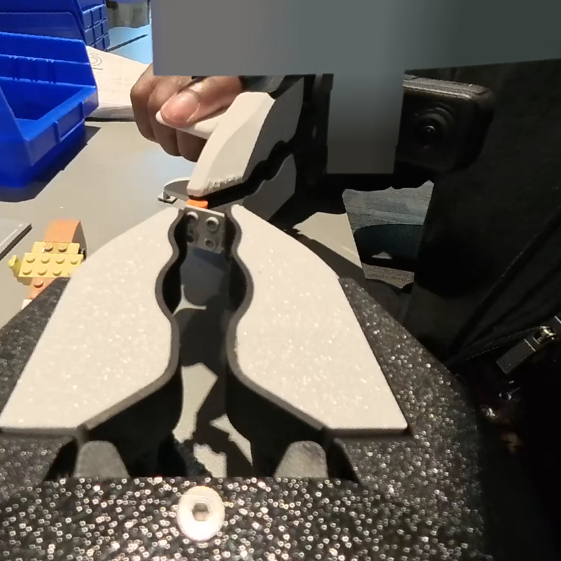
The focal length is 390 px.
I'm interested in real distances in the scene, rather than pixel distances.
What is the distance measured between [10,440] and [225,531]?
36 mm

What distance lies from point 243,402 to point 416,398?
29mm

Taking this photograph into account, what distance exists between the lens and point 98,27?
0.640 metres

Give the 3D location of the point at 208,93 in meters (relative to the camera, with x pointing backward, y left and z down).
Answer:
(-0.165, 0.034, -0.084)

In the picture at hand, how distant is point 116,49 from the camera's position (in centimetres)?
105.6

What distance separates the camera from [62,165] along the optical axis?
1.230 feet

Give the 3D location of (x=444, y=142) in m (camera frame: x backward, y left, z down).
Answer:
(-0.224, -0.083, -0.075)

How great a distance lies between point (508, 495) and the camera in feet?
0.214

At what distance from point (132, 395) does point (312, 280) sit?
0.161 ft

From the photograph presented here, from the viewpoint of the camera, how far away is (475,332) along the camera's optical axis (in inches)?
9.35

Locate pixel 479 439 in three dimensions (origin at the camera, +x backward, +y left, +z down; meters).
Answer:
(-0.071, -0.029, 0.024)

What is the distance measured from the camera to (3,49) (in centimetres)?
40.1

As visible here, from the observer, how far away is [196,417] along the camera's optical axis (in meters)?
0.198

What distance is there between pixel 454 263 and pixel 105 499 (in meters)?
0.241

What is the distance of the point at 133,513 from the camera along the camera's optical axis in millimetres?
49

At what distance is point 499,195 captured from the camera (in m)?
0.238

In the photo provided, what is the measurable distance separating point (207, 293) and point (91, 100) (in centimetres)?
33.5

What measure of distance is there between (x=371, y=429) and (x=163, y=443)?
144mm
